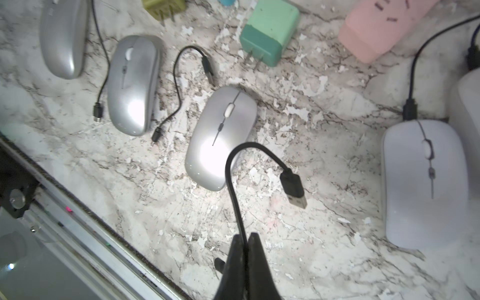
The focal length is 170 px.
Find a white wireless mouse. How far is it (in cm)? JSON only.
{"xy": [424, 165], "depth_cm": 14.0}
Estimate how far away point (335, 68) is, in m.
0.168
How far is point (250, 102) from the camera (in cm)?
17.4
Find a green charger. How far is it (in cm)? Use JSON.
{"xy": [269, 29], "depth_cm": 15.5}
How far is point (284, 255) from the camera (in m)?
0.192
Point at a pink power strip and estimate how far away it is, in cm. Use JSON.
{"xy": [379, 22], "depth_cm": 13.7}
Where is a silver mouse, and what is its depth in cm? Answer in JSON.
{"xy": [227, 119], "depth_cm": 17.2}
